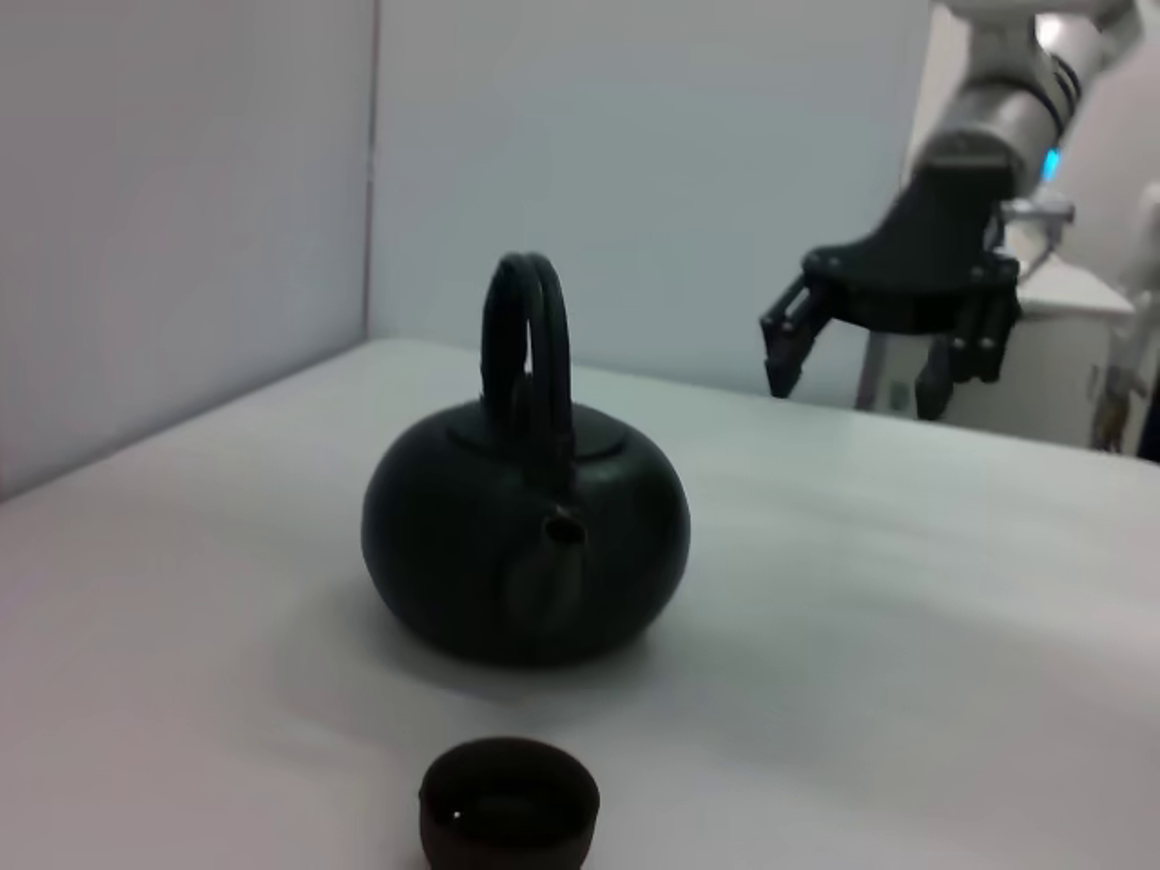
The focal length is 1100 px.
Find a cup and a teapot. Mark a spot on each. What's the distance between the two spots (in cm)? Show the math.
Cup: pixel (510, 803), depth ≈ 33.6 cm
Teapot: pixel (524, 537), depth ≈ 38.9 cm
Difference across the image ≈ 7.6 cm
Depth difference = 38.9 − 33.6 = 5.3 cm
Straight-line distance = √(difference across the image² + depth difference²) = √(7.6² + 5.3²) = 9.3 cm
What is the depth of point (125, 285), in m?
0.61
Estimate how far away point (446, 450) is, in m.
0.41
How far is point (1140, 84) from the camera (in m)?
1.95
